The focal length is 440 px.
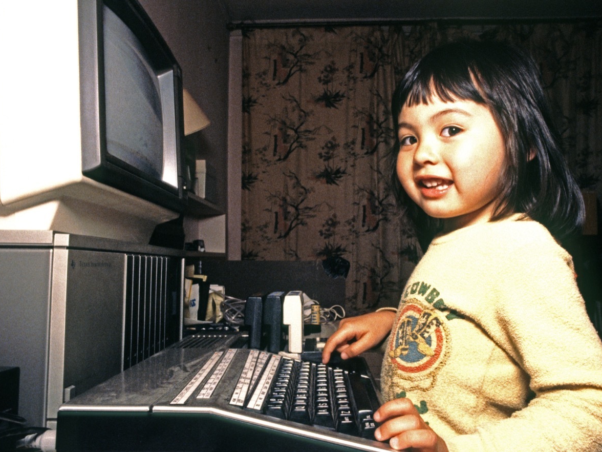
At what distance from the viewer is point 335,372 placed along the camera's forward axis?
0.69 meters

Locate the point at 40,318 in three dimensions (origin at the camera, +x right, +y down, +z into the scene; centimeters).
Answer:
(-32, 11, 54)

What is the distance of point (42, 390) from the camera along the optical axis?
1.74 ft

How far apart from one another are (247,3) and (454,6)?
1473 mm

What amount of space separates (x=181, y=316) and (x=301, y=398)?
0.57m

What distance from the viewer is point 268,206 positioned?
3290 mm

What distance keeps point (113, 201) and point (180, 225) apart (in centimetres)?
79

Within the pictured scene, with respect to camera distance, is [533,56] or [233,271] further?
[533,56]

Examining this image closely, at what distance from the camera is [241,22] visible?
131 inches

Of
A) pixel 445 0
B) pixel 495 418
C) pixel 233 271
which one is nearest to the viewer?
pixel 495 418

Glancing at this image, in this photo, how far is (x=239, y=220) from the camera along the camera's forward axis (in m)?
3.34

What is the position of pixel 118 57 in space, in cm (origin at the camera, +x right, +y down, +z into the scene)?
(-30, -28, 73)

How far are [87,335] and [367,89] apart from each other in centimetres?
306

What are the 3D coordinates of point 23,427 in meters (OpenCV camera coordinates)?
(-0.30, 0.22, 0.48)

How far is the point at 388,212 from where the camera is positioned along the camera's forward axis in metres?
3.25

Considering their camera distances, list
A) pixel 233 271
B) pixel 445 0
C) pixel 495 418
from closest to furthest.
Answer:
pixel 495 418 < pixel 233 271 < pixel 445 0

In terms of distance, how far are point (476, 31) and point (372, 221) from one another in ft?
5.37

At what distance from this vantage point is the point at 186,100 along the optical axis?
135 cm

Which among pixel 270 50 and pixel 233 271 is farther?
pixel 270 50

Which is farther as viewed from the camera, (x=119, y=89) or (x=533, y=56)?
(x=533, y=56)

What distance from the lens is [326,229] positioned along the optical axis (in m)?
3.27

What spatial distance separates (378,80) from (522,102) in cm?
274

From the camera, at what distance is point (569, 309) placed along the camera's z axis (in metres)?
0.53
